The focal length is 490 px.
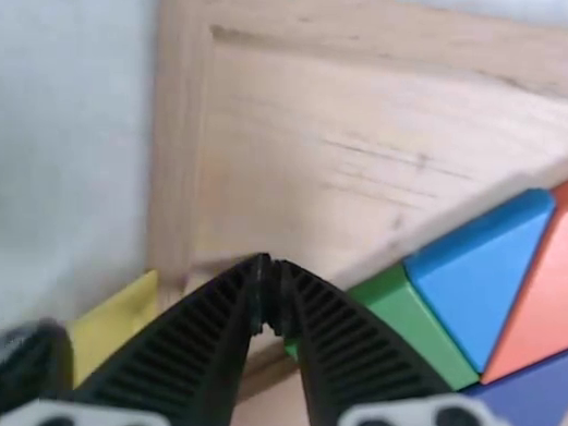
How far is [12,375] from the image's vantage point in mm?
91

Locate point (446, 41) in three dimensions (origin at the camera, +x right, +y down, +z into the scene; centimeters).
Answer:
(3.0, -3.1, 8.9)

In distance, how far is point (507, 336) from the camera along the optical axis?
0.378 feet

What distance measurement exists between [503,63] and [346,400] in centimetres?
6.7

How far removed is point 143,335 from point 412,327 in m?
0.062

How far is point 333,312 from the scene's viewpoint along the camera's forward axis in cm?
10.3

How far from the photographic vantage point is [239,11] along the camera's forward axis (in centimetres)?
8.7

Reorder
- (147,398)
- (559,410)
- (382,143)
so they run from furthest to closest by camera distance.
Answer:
(559,410) > (382,143) > (147,398)

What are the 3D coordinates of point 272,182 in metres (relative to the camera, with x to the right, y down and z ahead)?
(-0.003, -0.007, 0.109)

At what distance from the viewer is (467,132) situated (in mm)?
102

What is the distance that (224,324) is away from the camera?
100 mm

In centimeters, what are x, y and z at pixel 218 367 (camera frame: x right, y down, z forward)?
(-1.2, 2.8, 9.1)

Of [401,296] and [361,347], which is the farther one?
[401,296]

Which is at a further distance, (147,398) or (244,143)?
(244,143)

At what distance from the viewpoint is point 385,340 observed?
3.67 inches

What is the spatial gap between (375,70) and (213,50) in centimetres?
3.2

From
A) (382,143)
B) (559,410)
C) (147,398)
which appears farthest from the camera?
(559,410)

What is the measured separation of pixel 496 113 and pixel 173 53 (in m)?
0.066

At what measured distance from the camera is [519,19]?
9.2cm

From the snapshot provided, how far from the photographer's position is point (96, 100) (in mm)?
102

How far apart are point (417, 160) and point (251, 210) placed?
0.126 feet

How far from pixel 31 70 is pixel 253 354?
0.279 feet
